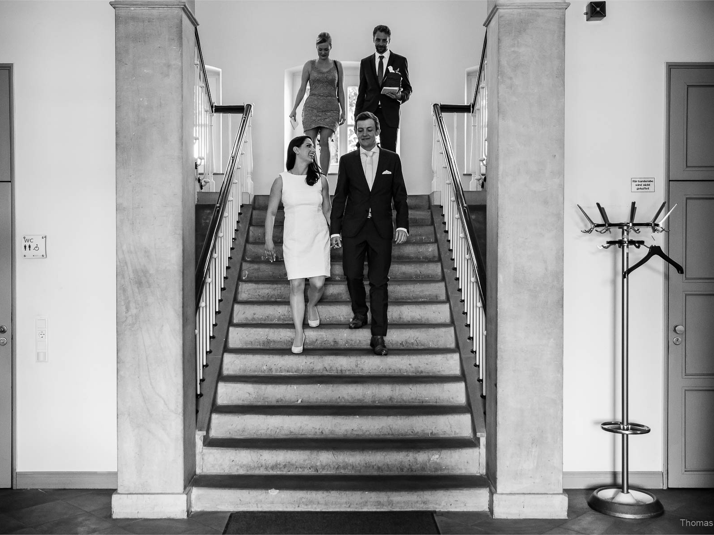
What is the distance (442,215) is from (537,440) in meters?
2.94

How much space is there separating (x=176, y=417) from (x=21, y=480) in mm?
1606

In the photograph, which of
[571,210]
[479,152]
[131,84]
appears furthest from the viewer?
[479,152]

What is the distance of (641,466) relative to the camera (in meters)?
4.63

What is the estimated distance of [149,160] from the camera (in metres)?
3.83

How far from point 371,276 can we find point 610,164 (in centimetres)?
188

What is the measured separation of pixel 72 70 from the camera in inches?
181

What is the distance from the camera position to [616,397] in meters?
4.57

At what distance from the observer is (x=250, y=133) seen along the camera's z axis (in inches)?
273

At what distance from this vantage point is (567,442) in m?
4.59

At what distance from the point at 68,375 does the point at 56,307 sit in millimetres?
496

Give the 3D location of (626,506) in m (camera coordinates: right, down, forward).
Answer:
(1.68, 1.49, 4.04)

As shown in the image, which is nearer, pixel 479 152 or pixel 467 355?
pixel 467 355

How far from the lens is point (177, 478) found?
3.89 meters

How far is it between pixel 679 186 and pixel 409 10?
200 inches

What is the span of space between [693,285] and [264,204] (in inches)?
159

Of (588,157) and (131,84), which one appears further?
(588,157)

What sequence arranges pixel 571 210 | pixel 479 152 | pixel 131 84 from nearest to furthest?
pixel 131 84 < pixel 571 210 < pixel 479 152

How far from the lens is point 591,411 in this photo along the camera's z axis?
4.57m

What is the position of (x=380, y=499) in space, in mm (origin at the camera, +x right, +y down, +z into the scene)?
(145, 1421, 3947)

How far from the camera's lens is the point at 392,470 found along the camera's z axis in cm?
418

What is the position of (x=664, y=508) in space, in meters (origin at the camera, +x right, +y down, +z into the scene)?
(2.00, 1.57, 4.22)

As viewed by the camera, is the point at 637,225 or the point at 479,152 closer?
the point at 637,225
